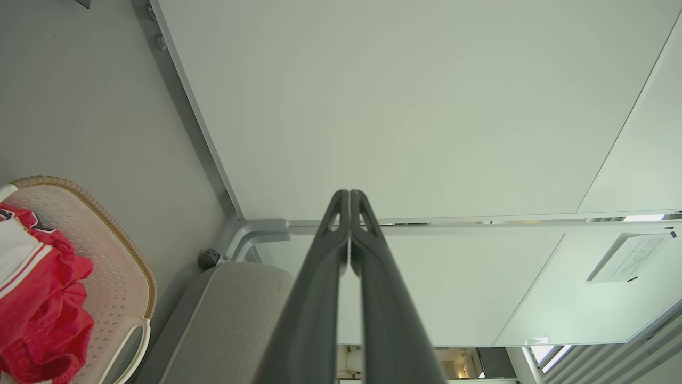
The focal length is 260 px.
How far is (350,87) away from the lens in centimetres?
63.1

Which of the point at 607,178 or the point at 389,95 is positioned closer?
the point at 389,95

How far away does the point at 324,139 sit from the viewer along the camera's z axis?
72.0 centimetres

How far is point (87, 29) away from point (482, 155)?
93.7 centimetres

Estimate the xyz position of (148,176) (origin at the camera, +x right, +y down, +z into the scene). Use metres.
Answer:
(-0.458, -0.017, 0.612)

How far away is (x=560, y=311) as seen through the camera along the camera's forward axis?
3.822 ft

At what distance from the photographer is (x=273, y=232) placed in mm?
954

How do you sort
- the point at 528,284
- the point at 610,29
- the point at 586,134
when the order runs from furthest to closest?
the point at 528,284, the point at 586,134, the point at 610,29

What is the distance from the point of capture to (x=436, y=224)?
2.934 ft

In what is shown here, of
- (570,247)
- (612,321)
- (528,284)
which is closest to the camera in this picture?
(570,247)

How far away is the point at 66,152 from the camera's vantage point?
0.430 m

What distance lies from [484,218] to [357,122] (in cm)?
54.4

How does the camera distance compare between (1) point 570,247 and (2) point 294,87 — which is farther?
(1) point 570,247

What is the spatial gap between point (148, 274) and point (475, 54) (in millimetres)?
771

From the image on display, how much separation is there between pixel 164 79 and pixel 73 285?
0.520 meters

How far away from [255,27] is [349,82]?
0.238 meters

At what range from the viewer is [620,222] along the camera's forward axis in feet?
2.697

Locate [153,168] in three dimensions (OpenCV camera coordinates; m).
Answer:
(-0.455, -0.038, 0.625)

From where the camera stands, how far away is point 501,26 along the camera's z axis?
0.529m

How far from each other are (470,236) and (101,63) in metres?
1.105

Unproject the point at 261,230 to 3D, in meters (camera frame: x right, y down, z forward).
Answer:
(-0.280, 0.165, 0.928)

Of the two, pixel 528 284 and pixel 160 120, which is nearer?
pixel 160 120

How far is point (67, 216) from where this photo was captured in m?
0.345
